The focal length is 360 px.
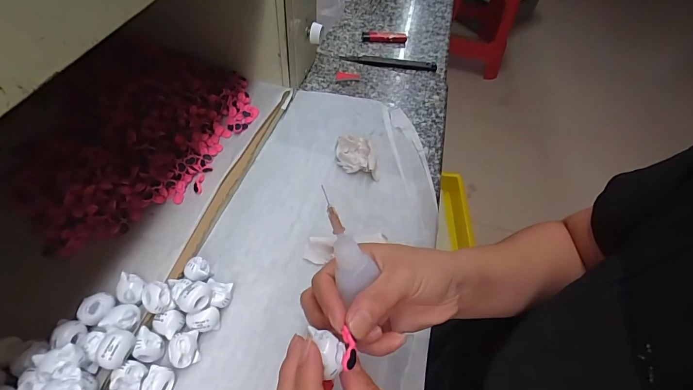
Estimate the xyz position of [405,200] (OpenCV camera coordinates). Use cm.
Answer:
(6.8, 0.6, 41.0)

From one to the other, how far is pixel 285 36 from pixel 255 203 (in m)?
0.21

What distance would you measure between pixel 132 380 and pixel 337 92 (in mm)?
418

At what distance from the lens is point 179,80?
1.481 feet

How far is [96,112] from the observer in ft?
1.31

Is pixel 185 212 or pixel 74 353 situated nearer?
pixel 74 353

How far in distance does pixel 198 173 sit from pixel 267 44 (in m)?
0.20

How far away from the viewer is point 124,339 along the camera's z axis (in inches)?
10.20

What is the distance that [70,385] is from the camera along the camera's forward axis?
22.7 centimetres

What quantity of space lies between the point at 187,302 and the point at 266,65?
328mm

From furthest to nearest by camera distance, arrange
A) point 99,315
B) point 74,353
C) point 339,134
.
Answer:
1. point 339,134
2. point 99,315
3. point 74,353

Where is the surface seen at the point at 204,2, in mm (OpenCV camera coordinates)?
(-174, -236, 435)

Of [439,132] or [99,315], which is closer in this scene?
[99,315]

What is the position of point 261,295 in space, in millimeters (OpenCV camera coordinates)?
(-77, 91, 323)

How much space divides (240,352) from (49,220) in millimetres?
215

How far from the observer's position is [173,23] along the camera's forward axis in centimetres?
44.7

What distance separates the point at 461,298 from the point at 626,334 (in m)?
0.10

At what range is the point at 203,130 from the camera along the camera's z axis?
408 mm

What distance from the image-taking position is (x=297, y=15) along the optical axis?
51.9cm

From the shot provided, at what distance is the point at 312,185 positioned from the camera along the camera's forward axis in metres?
0.41

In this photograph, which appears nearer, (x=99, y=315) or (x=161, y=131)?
(x=99, y=315)

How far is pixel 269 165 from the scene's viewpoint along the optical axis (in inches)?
16.60

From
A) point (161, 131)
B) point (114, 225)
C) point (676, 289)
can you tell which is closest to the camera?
point (676, 289)
